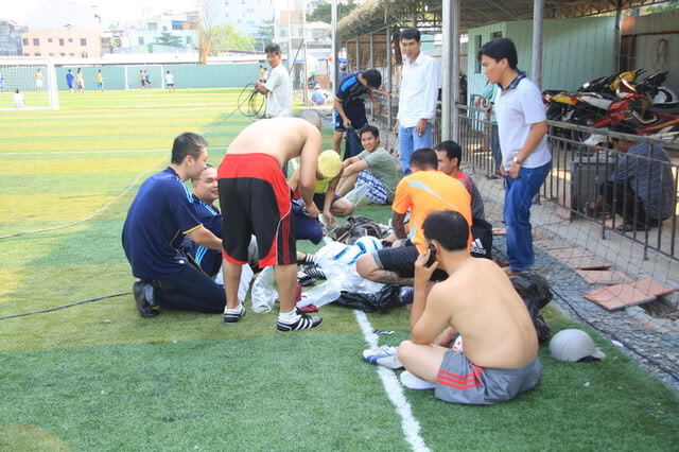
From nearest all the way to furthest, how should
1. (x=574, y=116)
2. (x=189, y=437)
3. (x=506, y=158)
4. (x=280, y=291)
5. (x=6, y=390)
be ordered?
(x=189, y=437) < (x=6, y=390) < (x=280, y=291) < (x=506, y=158) < (x=574, y=116)

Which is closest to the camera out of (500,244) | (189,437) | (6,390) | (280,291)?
(189,437)

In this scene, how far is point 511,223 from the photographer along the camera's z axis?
574 cm

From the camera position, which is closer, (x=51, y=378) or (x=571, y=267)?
(x=51, y=378)

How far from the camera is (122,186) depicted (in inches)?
463

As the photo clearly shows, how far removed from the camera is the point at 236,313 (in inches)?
203

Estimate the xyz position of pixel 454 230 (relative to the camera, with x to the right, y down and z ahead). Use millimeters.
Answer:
(605, 25, 3678)

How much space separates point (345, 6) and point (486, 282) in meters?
41.0

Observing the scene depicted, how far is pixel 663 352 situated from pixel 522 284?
951 mm

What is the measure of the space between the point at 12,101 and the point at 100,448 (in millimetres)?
44432

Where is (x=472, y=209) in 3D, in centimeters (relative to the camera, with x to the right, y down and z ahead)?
(108, -13, 569)

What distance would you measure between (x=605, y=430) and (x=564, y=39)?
14.9 m

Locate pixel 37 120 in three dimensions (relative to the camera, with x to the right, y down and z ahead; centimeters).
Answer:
(-1158, -405, 2683)

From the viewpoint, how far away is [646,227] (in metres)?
5.88

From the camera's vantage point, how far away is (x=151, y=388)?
13.4ft

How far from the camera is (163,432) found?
356 centimetres

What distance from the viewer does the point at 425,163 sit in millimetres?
5410

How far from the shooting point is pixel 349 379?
413 centimetres

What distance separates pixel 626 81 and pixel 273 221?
10.3 m

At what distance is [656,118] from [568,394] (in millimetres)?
9713

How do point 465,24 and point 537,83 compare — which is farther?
point 465,24

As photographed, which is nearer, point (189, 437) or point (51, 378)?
point (189, 437)

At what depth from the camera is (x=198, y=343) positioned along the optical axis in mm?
4797
